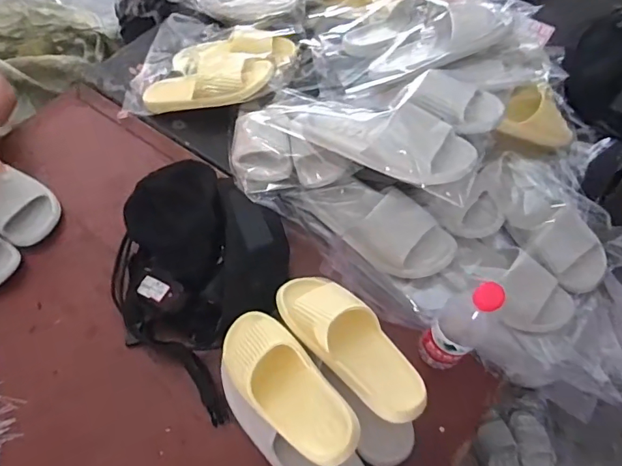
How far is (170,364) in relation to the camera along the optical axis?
703mm

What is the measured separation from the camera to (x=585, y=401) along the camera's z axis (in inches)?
25.85

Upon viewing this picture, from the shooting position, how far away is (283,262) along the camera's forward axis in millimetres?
752

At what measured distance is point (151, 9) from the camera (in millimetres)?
1332

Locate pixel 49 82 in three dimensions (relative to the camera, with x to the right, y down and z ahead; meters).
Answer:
(-0.804, -0.462, 1.425)

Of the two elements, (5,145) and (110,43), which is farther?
(110,43)

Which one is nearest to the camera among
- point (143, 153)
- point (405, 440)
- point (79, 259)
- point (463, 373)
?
point (405, 440)

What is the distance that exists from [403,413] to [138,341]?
410mm

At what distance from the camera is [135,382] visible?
689 millimetres

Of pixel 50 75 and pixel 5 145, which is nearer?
pixel 5 145

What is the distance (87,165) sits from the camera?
35.26 inches

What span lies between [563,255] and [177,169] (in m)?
0.622

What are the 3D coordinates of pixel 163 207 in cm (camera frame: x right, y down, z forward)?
(-22.5, -3.9, 71.1)

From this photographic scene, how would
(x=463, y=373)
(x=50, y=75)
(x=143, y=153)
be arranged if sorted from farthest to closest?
(x=50, y=75), (x=143, y=153), (x=463, y=373)

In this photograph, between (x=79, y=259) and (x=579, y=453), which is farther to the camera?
(x=579, y=453)

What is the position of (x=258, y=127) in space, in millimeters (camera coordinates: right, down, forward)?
(-92, -183, 818)

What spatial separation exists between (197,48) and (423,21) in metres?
0.428

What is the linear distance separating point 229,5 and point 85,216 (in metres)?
0.584

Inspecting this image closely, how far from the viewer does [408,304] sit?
0.743 m

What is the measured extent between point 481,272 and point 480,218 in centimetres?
9.5

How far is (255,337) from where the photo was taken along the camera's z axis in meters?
0.650

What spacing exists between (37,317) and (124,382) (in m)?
0.192

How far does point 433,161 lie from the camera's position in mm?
700
